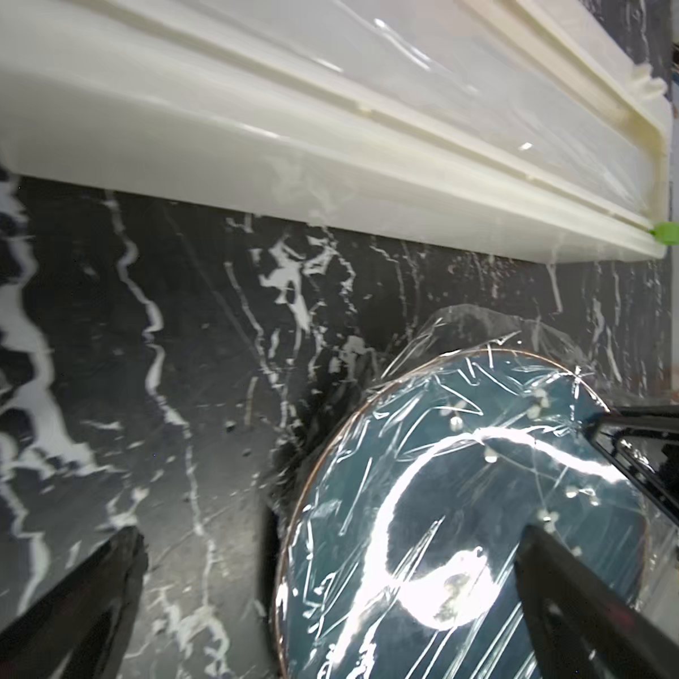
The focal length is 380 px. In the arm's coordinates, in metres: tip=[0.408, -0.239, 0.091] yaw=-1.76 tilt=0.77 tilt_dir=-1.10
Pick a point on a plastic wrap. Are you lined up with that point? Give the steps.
Plastic wrap: at (459, 458)
Going straight down, the gripper lands at: (220, 460)
Gap right in the picture ≈ 0.118 m
Gap up in the picture ≈ -0.016 m
Picture right, in the arm's axes = (cos(yaw), sin(yaw)) = (cos(-1.76), sin(-1.76)) = (-0.188, -0.982)
Picture up, in the arm's axes = (-sin(yaw), cos(yaw)) = (0.982, -0.188)
Move = gap right · picture right + gap up · picture up = 0.118 · (-0.188, -0.982) + (-0.016) · (0.982, -0.188) = (-0.038, -0.113) m
Goal = tip + move = (0.408, -0.239) + (-0.038, -0.113) = (0.370, -0.352) m
Distance to move = √((-0.038)² + (-0.113)²) = 0.119 m
Lined up (within 0.02 m)? 0.119 ≥ 0.02, so no
